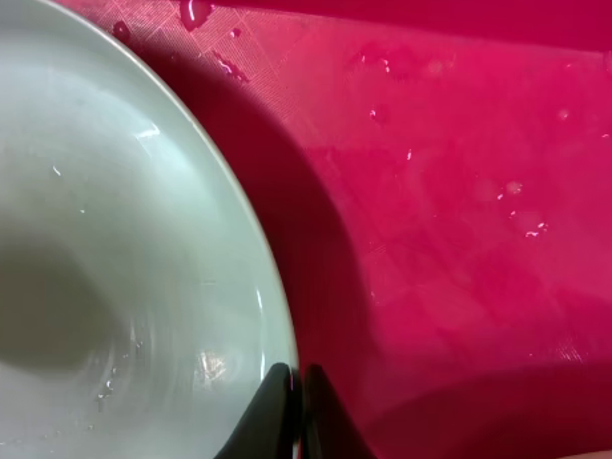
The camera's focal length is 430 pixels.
(1) Which is the more distant of point (236, 67) and point (57, 281)?
Solution: point (57, 281)
(2) Can you tell if point (282, 178) is closer to the camera than point (523, 28)?
Solution: no
(3) Along the viewing direction, how far away is point (483, 409)? Answer in centimeters.
Solution: 10.3
(4) distance camera point (319, 20)
Answer in centimeters.
Solution: 9.6
